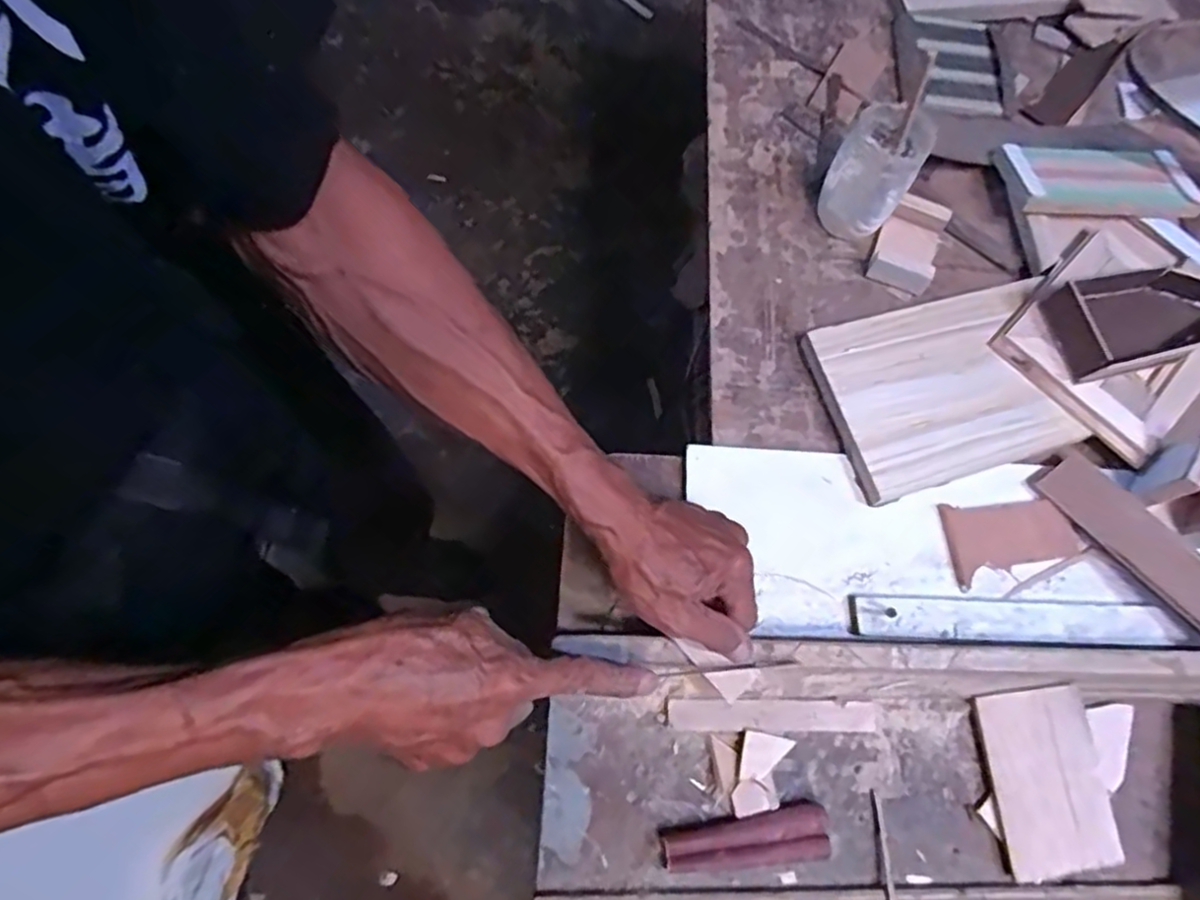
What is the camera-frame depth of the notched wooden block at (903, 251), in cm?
58.5
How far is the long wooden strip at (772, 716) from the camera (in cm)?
43.8
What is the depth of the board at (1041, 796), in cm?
43.4
